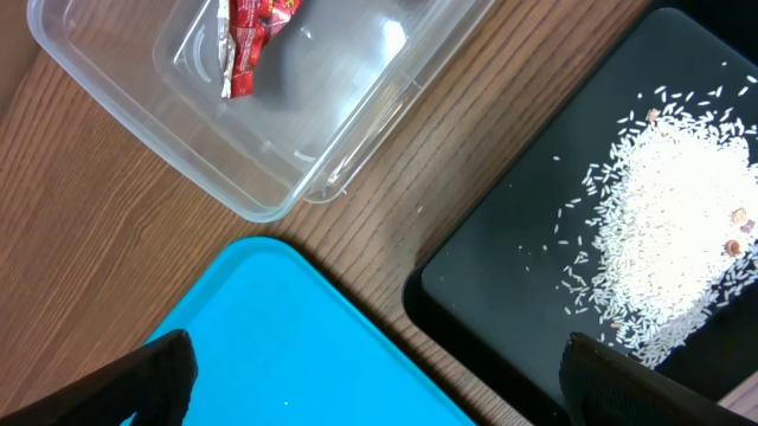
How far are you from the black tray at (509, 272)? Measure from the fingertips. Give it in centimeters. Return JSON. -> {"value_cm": 21.0}
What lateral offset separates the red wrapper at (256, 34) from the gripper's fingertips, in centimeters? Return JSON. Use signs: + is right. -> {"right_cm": -8.2}
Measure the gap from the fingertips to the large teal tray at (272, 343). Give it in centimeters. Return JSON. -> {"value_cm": 25.7}
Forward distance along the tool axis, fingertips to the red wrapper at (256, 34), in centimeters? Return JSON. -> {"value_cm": 21.2}
